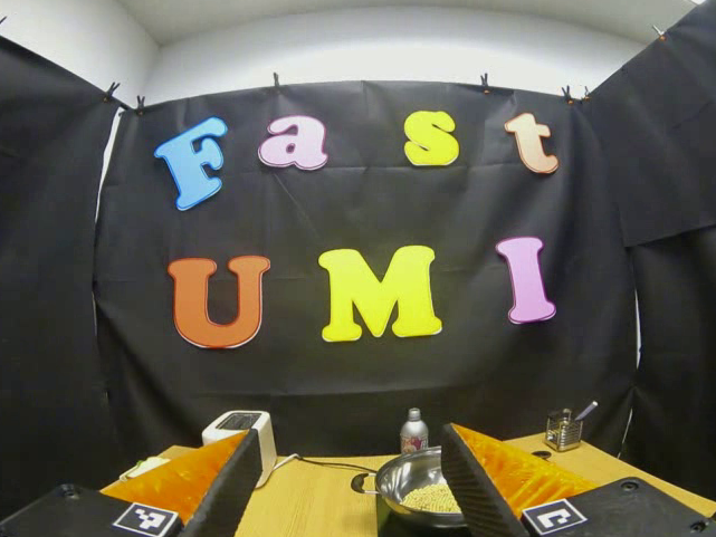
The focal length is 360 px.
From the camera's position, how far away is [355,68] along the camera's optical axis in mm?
1427

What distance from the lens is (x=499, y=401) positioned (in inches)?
36.38

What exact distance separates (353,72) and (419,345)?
127.0 centimetres

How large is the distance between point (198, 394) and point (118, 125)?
3.818ft

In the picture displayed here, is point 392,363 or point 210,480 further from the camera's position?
point 392,363

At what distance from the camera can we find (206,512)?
0.071m

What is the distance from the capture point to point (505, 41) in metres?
1.349

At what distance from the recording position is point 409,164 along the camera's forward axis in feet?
3.631

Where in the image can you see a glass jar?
(563, 428)

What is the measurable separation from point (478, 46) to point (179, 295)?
1753 millimetres

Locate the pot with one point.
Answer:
[411, 479]

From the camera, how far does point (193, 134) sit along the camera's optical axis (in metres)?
1.070

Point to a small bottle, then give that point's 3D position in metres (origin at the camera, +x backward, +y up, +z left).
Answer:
(413, 430), at (-0.663, -0.379, -0.116)

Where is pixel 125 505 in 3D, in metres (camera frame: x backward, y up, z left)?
(-0.059, -0.071, 0.063)

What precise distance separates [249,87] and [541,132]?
114.6 cm

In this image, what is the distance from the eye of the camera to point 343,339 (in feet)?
3.183

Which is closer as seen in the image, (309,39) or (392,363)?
(392,363)

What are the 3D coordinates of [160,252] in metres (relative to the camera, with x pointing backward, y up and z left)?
(-0.974, 0.059, 0.604)

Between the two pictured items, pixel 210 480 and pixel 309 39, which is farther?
pixel 309 39

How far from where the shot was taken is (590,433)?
0.820 metres

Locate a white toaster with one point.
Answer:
[239,423]
